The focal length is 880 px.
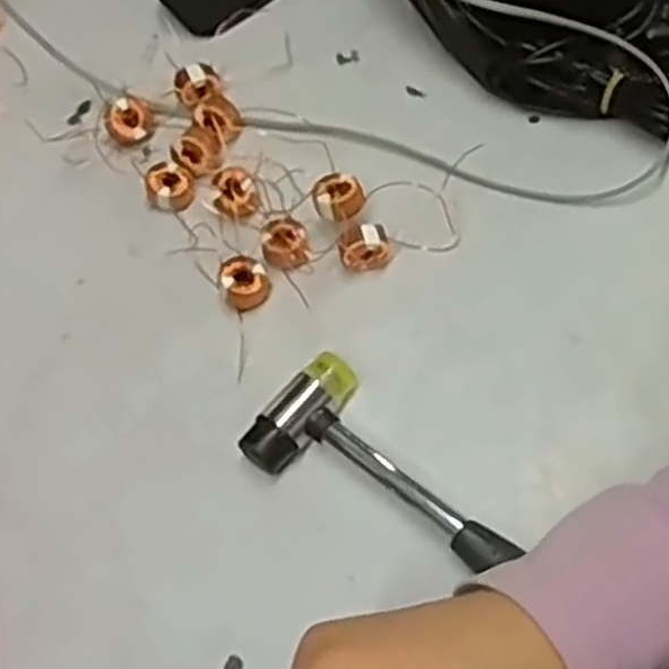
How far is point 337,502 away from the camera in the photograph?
15.45 inches

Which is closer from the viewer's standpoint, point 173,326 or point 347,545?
point 347,545

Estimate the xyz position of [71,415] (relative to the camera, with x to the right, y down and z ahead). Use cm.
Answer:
(-12.6, 4.0, 43.4)

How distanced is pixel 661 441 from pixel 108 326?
0.906 ft

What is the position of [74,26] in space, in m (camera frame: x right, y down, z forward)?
(-0.153, -0.182, 0.549)

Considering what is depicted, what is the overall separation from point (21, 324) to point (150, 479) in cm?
11.2

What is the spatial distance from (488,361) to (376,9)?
245mm

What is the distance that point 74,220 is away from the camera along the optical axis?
1.607 feet

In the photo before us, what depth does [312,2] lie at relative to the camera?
547 mm

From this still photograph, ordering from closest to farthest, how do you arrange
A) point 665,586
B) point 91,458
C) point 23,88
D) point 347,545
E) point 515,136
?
point 665,586, point 347,545, point 91,458, point 515,136, point 23,88

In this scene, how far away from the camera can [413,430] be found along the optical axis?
1.334 feet

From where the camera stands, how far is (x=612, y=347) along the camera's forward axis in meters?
0.413

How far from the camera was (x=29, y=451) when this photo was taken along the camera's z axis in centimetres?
42.8

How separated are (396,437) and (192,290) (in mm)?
134

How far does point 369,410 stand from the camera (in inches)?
16.25

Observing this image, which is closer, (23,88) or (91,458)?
(91,458)

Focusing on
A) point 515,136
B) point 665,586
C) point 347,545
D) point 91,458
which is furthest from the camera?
point 515,136

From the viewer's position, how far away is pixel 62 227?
19.29 inches

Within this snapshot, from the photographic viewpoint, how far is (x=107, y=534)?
40.6cm

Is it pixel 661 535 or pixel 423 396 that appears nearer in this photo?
pixel 661 535

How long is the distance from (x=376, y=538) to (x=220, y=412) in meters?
0.099

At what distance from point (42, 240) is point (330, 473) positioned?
0.699 feet

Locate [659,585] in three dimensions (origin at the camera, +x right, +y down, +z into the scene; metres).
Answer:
(0.102, 0.079, 0.265)
